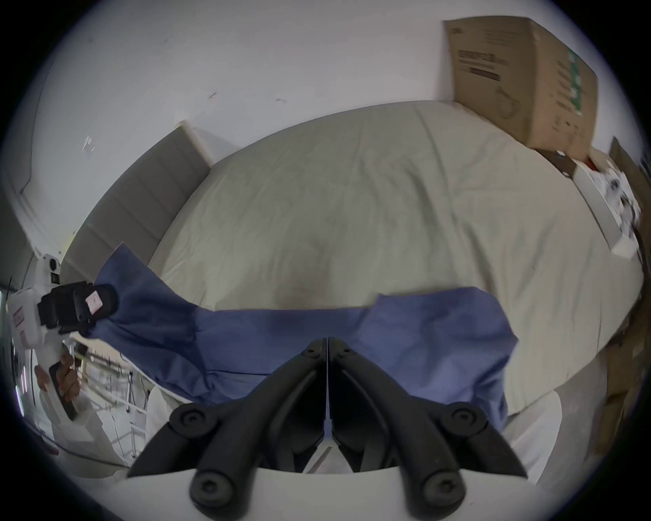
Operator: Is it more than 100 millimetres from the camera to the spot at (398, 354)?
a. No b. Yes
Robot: b
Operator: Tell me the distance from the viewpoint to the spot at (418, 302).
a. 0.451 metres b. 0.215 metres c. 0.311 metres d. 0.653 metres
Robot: b
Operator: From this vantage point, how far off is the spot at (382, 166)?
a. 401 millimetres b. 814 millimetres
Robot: a
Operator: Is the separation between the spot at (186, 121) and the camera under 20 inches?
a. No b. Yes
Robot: a
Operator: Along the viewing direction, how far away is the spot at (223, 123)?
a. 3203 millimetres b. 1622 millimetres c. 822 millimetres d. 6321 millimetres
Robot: c
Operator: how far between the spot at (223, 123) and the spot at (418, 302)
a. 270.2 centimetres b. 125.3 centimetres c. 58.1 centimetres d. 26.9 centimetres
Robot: b
